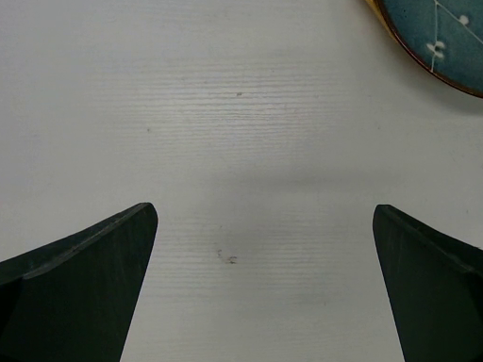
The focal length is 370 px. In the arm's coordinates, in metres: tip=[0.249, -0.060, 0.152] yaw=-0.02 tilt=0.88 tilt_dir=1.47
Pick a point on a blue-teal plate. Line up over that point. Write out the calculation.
Blue-teal plate: pixel (479, 12)
Where the gripper would land: (255, 189)
Offset right in the picture ≈ 0.164 m
Offset up in the picture ≈ 0.131 m
Picture right, in the arm's axes = (cos(yaw), sin(yaw)) = (cos(-0.02), sin(-0.02)) = (1.000, -0.020)
Picture up, in the arm's axes = (-sin(yaw), cos(yaw)) = (0.020, 1.000)
Move = offset right · picture right + offset up · picture up = 0.164 · (1.000, -0.020) + 0.131 · (0.020, 1.000) = (0.167, 0.128) m
Goal = tip + move = (0.249, -0.060) + (0.167, 0.128) = (0.416, 0.068) m
Distance to move = √(0.167² + 0.128²) = 0.210 m
Lined up before the move (within 0.02 m)? 0.210 ≥ 0.02, so no
